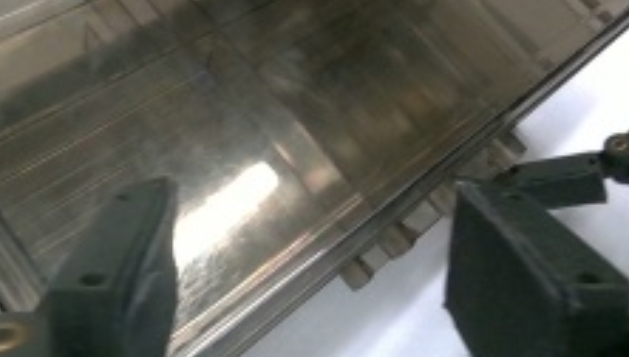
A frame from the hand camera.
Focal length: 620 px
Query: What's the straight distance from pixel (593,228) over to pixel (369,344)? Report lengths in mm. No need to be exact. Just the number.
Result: 128
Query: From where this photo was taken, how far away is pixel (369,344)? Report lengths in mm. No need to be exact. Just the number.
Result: 234
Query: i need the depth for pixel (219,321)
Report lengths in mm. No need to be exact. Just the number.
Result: 118
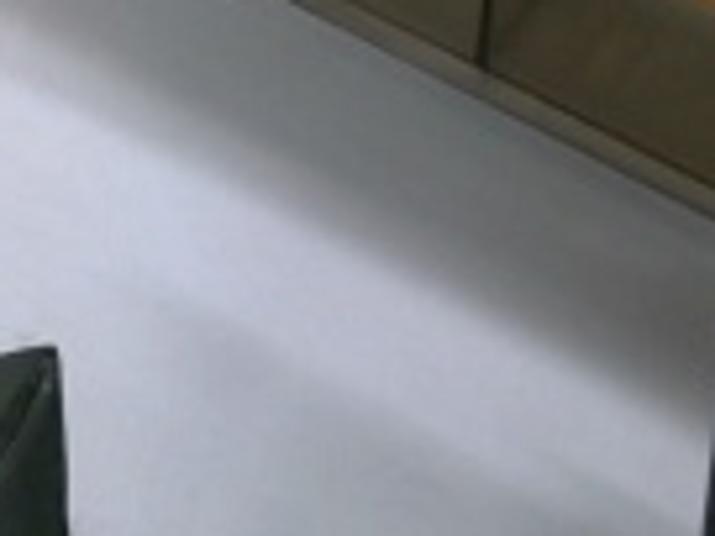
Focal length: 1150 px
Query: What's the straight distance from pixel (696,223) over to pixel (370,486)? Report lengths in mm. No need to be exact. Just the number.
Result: 50
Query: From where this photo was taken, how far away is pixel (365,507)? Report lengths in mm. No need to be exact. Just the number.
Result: 124
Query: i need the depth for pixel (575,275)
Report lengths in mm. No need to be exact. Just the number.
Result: 135
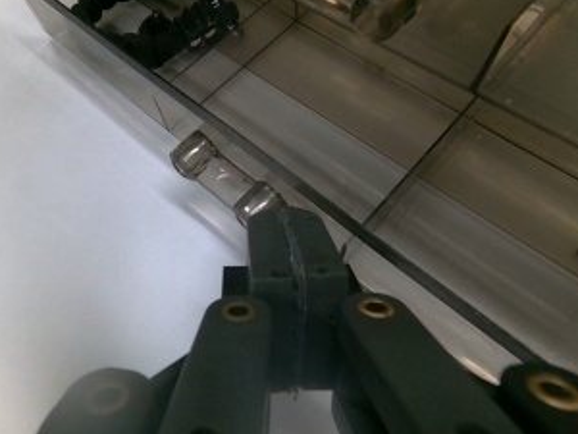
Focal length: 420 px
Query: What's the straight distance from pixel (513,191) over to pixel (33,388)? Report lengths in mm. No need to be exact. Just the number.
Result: 146
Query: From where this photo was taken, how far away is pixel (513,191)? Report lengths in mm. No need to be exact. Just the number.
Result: 129
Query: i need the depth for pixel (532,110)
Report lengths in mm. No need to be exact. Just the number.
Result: 94
